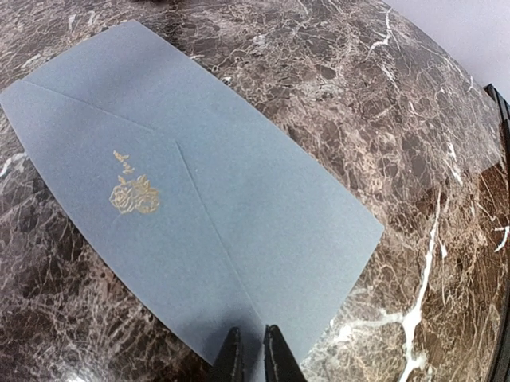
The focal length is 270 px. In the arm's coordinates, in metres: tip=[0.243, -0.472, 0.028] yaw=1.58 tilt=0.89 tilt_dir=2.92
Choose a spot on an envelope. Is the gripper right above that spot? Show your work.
Envelope: pixel (200, 199)
Spot straight below the gripper: (246, 334)
Gap right in the image ≈ -0.020 m
Gap up in the image ≈ 0.059 m
Image right, in the arm's axes = (cos(yaw), sin(yaw)) = (cos(1.58), sin(1.58)) = (-0.009, 1.000)
Image up, in the arm's axes = (-sin(yaw), cos(yaw)) = (-1.000, -0.009)
Move = gap right · image right + gap up · image up = -0.020 · (-0.009, 1.000) + 0.059 · (-1.000, -0.009) = (-0.059, -0.021) m
Goal = tip + move = (0.243, -0.472) + (-0.059, -0.021) = (0.184, -0.493) m
Length of the move = √((-0.059)² + (-0.021)²) = 0.063 m
Lined up (within 0.02 m)? 0.063 ≥ 0.02, so no
